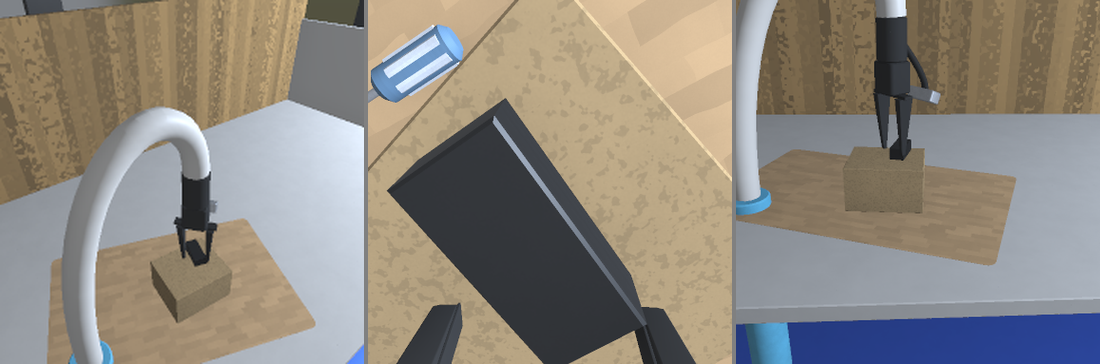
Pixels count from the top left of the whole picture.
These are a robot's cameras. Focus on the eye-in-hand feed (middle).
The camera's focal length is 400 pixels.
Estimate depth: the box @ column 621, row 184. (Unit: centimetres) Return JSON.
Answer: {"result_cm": 11.2}
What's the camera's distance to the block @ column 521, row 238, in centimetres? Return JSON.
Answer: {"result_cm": 9.1}
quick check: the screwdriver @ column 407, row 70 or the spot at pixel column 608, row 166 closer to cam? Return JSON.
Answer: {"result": "spot at pixel column 608, row 166"}
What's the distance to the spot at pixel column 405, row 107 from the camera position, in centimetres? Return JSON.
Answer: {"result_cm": 19.5}
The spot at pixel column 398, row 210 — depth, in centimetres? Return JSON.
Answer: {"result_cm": 11.5}
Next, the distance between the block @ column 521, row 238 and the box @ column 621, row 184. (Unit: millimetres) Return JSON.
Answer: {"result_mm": 36}
